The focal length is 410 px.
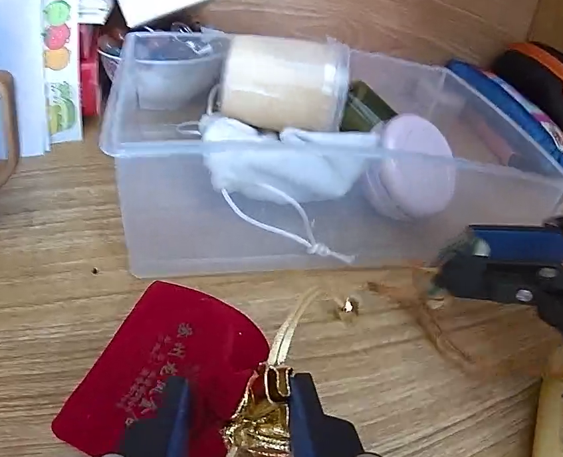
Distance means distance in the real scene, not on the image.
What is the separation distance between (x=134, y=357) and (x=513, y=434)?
17.8 centimetres

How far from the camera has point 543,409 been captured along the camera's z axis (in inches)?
6.08

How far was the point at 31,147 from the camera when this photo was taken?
241mm

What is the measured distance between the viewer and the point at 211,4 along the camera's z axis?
342 mm

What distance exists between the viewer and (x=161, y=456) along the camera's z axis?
7.3cm

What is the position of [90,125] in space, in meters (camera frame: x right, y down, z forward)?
(-0.143, -0.083, 0.282)

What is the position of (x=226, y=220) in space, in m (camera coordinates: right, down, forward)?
(-0.023, -0.003, 0.171)

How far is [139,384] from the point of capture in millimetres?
126

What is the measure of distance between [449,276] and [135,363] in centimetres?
13.1

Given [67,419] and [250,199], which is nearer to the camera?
[67,419]

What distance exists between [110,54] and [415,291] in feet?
0.855

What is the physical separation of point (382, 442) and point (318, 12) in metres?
0.388

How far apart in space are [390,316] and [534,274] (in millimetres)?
82

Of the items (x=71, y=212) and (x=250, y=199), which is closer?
(x=250, y=199)

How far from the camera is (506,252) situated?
0.173 m

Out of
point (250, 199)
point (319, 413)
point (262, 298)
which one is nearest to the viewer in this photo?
point (319, 413)

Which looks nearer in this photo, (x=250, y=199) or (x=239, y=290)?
(x=250, y=199)

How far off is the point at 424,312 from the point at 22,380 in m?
0.195

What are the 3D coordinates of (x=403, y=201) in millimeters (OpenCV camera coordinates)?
(57, -14, 187)

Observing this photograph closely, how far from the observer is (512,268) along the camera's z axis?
0.469 feet

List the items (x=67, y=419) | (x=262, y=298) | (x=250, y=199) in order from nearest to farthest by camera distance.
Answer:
(x=67, y=419)
(x=250, y=199)
(x=262, y=298)

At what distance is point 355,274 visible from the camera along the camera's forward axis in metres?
0.216

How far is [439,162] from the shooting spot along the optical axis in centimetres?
17.2
